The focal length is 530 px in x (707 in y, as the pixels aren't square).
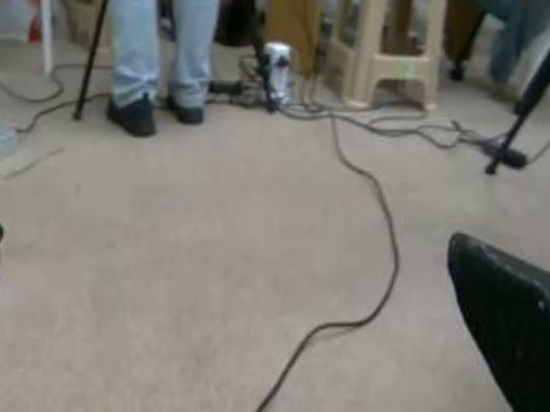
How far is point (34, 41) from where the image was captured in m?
2.27

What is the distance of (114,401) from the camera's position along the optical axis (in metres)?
0.69

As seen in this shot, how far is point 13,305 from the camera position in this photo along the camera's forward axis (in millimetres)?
820

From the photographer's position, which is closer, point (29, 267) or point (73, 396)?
point (73, 396)

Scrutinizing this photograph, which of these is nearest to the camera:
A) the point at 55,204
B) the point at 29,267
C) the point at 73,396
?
the point at 73,396

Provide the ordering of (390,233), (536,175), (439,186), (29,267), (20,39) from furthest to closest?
1. (20,39)
2. (536,175)
3. (439,186)
4. (390,233)
5. (29,267)

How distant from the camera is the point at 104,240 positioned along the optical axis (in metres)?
1.03

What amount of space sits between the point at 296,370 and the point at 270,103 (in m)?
1.11

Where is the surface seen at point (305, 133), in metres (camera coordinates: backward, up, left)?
(-1.685, 0.163, -0.086)

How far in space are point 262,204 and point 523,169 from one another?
0.85m

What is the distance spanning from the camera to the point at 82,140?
56.43 inches

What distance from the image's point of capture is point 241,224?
45.65 inches

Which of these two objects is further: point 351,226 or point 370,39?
point 370,39

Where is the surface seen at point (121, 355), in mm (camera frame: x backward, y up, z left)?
(-771, -170, 232)

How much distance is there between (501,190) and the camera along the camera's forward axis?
1518 mm

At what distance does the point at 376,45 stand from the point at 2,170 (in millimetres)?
1277

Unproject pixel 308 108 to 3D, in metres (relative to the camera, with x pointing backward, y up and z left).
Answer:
(-1.884, 0.245, -0.103)

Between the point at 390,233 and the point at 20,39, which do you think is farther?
the point at 20,39

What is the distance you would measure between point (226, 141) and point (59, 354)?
0.88m

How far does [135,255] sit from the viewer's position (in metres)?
1.00

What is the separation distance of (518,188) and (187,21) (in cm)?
97.0

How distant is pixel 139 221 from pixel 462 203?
80.8 centimetres

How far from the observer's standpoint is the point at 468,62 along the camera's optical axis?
2.77m
